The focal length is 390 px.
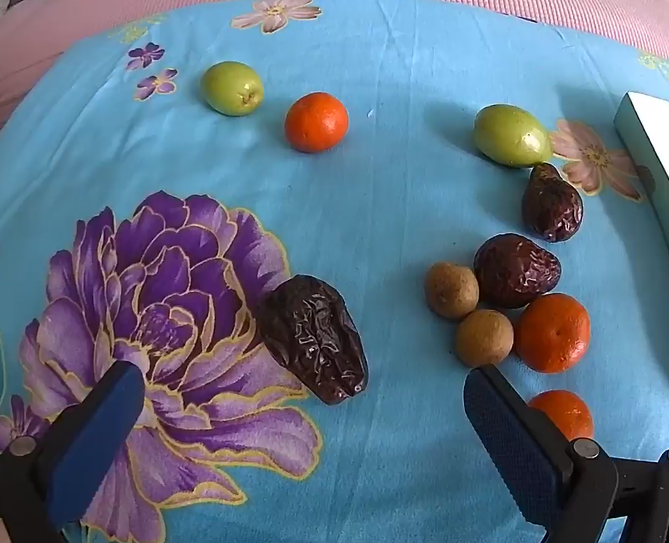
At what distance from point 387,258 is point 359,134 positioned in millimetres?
91

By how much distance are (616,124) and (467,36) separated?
15.1cm

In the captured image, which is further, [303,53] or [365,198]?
[303,53]

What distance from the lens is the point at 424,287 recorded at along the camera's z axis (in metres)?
0.17

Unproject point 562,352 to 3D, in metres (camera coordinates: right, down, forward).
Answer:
(0.098, 0.035, 0.142)

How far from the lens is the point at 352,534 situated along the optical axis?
130mm

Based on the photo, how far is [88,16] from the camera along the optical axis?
1.403ft

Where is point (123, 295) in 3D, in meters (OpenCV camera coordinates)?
(-0.112, 0.014, 0.184)

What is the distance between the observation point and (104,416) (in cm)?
7.8

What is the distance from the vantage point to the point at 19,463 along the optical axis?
52mm

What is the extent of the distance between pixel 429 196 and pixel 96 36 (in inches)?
17.62

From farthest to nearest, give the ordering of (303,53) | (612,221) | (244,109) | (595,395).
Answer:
(303,53), (244,109), (612,221), (595,395)

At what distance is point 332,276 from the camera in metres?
0.19

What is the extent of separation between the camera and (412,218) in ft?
0.66

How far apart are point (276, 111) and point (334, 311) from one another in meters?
0.16

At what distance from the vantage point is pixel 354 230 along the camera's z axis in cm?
19.8

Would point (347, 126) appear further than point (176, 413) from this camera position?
Yes

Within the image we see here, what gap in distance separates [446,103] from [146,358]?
246 millimetres

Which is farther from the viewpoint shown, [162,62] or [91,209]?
[162,62]

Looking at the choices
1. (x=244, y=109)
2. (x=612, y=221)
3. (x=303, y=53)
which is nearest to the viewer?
(x=612, y=221)

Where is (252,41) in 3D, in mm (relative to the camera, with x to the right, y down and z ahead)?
(-70, -206, 294)

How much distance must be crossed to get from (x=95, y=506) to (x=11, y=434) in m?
0.07

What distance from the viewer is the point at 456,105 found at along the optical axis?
9.54 inches
